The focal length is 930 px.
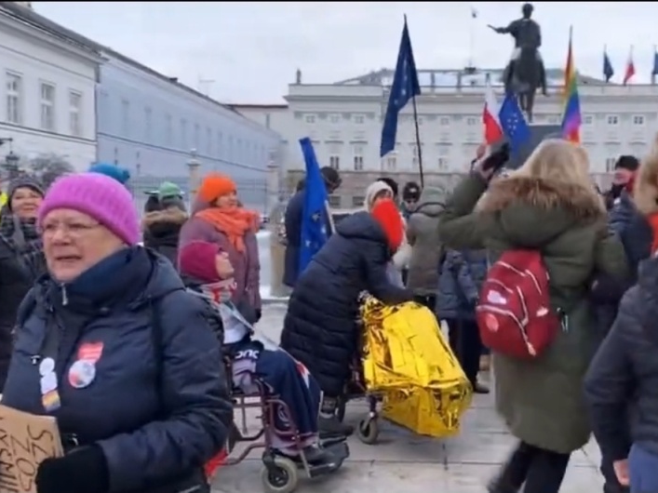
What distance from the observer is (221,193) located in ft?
20.8

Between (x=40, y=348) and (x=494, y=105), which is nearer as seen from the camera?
(x=40, y=348)

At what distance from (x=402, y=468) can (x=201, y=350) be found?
10.9ft

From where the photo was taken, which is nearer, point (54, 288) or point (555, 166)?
point (54, 288)

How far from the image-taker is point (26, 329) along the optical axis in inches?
84.3

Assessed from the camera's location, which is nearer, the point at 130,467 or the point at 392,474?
the point at 130,467

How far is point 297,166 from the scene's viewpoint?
103ft

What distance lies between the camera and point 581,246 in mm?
3292

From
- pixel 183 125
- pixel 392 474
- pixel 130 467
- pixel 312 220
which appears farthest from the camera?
pixel 183 125

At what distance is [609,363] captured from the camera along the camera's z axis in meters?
2.28

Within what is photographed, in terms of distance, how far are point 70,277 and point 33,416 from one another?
316 mm

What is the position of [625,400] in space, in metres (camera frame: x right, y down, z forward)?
(0.73, 0.38, 2.30)

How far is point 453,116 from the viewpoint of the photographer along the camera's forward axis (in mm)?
29971

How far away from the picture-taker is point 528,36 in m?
16.9

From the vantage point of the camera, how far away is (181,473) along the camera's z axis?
2.09 metres

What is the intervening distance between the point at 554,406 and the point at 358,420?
2873 millimetres

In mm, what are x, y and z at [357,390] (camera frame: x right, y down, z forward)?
(173, 861, 5593)

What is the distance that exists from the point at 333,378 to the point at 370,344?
0.29m

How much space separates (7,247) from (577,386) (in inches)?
118

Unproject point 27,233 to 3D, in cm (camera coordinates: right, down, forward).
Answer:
(-158, -7, 492)

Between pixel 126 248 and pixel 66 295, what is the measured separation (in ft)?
0.58

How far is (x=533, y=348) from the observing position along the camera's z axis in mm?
3276

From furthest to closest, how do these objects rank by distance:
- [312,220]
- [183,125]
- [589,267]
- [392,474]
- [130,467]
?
1. [183,125]
2. [312,220]
3. [392,474]
4. [589,267]
5. [130,467]
